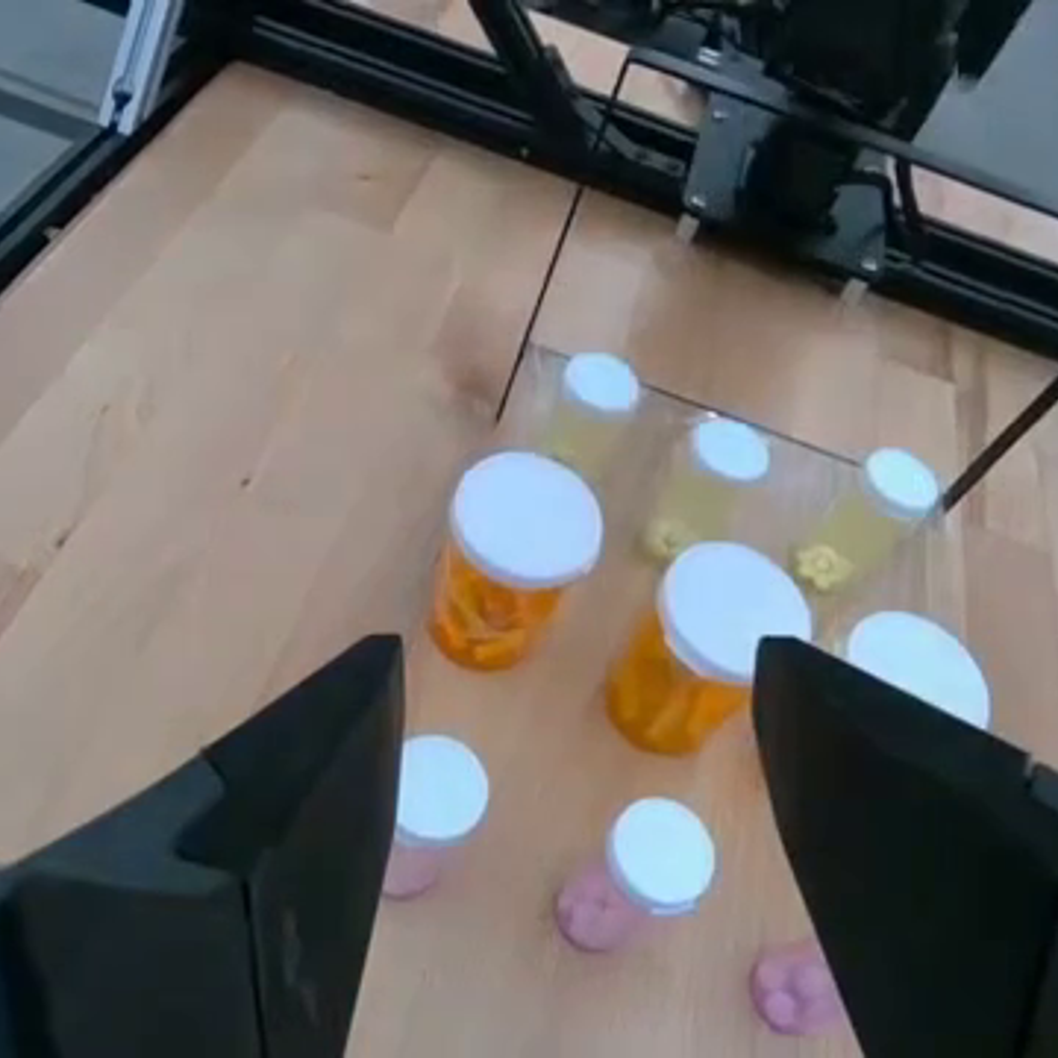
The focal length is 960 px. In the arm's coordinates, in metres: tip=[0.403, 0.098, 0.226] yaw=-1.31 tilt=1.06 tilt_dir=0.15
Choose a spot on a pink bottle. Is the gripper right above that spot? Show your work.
Pink bottle: at (648, 880)
Where the gripper would land: below the image
Gap right in the image ≈ 0.056 m
Gap up in the image ≈ 0.027 m
Image right, in the arm's axes = (cos(yaw), sin(yaw)) = (cos(-1.31), sin(-1.31)) = (0.258, -0.966)
Image up, in the arm's axes = (-sin(yaw), cos(yaw)) = (0.966, 0.258)
Move = gap right × image right + gap up × image up = 0.056 × (0.258, -0.966) + 0.027 × (0.966, 0.258) = (0.041, -0.047) m
Target = tip + move = (0.403, 0.098) + (0.041, -0.047) = (0.444, 0.051) m
Distance to move = √(0.041² + (-0.047)²) = 0.062 m
Lined up (within 0.02 m)? 0.062 ≥ 0.02, so no
